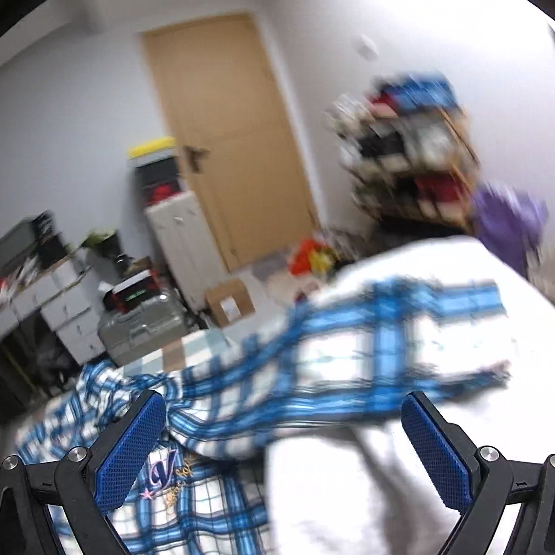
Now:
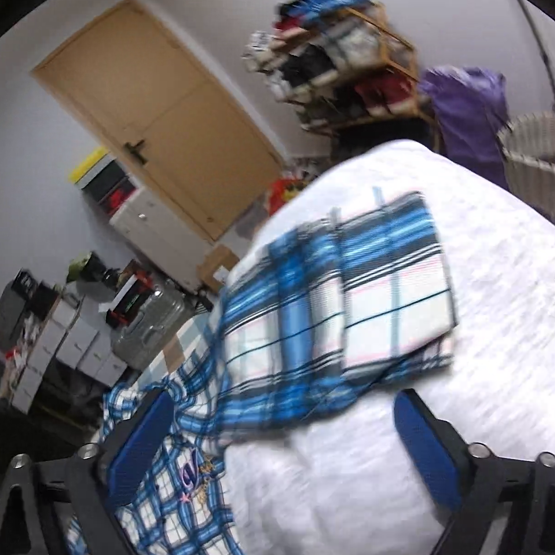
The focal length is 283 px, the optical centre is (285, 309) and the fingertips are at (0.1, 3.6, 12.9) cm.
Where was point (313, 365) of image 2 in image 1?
[405, 375]
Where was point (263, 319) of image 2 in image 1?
[353, 336]
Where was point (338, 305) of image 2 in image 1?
[431, 337]
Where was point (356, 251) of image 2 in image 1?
[449, 306]
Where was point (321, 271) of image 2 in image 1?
[420, 312]
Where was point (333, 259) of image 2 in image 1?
[432, 307]
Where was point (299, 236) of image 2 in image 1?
[407, 285]
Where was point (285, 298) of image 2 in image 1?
[381, 324]
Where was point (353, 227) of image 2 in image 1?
[450, 291]
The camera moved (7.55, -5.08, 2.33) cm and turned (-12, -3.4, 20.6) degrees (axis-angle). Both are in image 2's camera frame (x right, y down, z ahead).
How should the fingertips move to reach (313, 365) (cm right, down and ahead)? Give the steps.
Same point in image 1: (405, 375)
Lens distortion: too large to triangulate
Estimated depth: about 13.8 cm
Right of the camera = (x - centre x) * depth / focal length = (313 - 285) * 13.8 / 283 = 1.4 cm
Down from the camera = (y - centre y) * depth / focal length = (365 - 309) * 13.8 / 283 = 2.7 cm
From the fingertips = (right, down, depth) - fingertips = (1.4, 2.7, 13.8) - (0.1, 3.6, 12.9) = (1.3, -0.9, 0.9) cm
Would closing now pinch that exact spot? maybe
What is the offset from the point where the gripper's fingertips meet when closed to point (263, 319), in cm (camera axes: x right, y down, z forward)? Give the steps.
Same point in image 1: (353, 336)
Lens distortion: small
Corrected for the turn = (353, 336) rotated by (12, 3.4, -20.6) degrees = (366, 248)
Shift in x = 366 - 263 = 103 px
Pixels from centre = 366 - 285 = 81 px
Depth = (focal length * move right - pixels from centre * move ahead) / shift = (283 * 7.55 - 81 * 2.33) / 103 = (2136.65 - 188.73) / 103 = 1947.92 / 103 = 18.9 cm
Right of the camera = (x - centre x) * depth / focal length = (263 - 285) * 18.9 / 283 = -1.5 cm
Down from the camera = (y - centre y) * depth / focal length = (319 - 309) * 18.9 / 283 = 0.7 cm
From the fingertips = (right, down, depth) - fingertips = (-1.5, 0.7, 18.9) - (0.1, 3.6, 12.9) = (-1.6, -2.9, 6.0) cm
Would closing now pinch that exact spot? no
